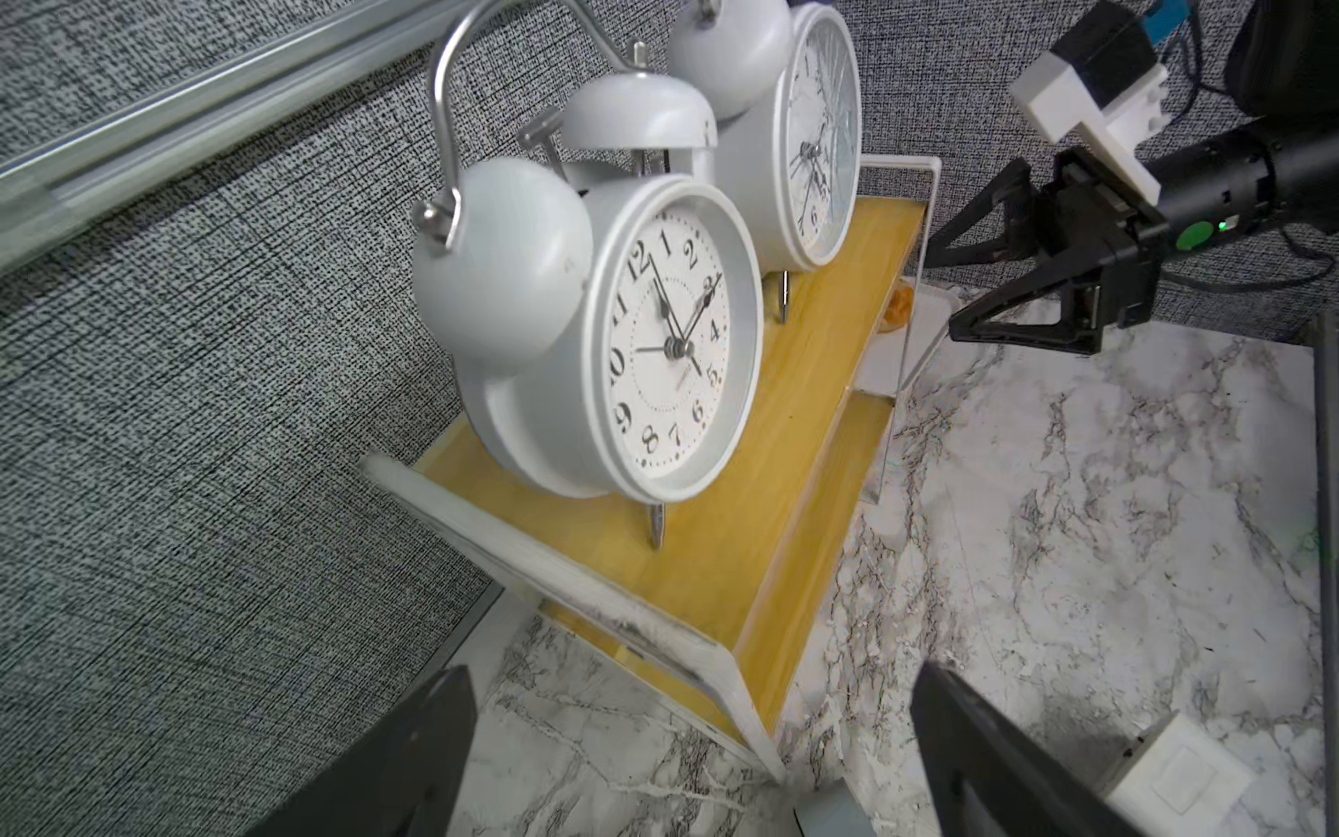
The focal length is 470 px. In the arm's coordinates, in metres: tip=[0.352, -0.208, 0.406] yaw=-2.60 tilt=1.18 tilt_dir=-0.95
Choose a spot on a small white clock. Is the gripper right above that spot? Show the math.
Small white clock: pixel (816, 91)
Spot straight below the gripper: (786, 809)
Error right in the picture ≈ 0.069 m
Error up in the picture ≈ 0.233 m
Picture right, in the arm's axes = (cos(yaw), sin(yaw)) = (cos(-2.60), sin(-2.60)) = (-0.857, -0.516)
Picture up, in the arm's axes = (-sin(yaw), cos(yaw)) = (0.516, -0.857)
Move = error right × picture right + error up × picture up = 0.069 × (-0.857, -0.516) + 0.233 × (0.516, -0.857) = (0.061, -0.235) m
Goal = tip + move = (0.352, -0.208) + (0.061, -0.235) = (0.413, -0.443) m
Length of the move = √(0.061² + (-0.235)²) = 0.243 m
Lined up (within 0.02 m)? 0.243 ≥ 0.02, so no
